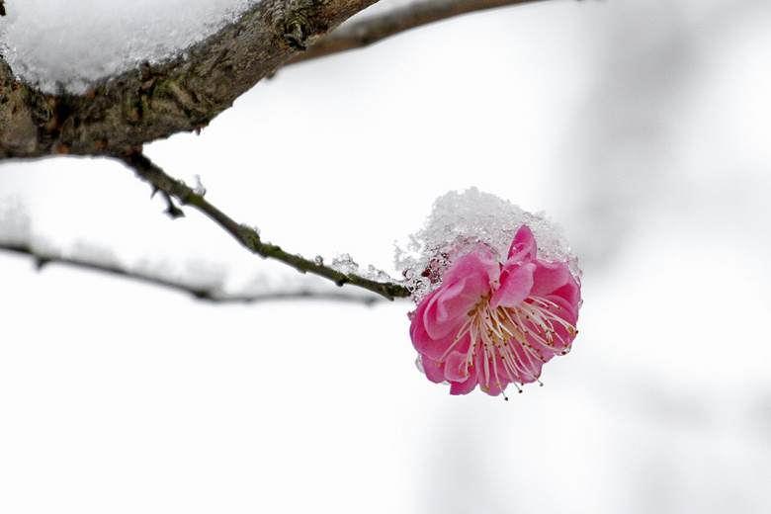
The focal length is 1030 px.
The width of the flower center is 2.0 centimetres.
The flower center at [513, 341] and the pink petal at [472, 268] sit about 2.3 centimetres from each other.
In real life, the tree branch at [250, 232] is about 4.6 centimetres long.
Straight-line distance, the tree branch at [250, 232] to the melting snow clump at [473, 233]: 3.1 centimetres.
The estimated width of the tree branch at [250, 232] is 0.3 centimetres.
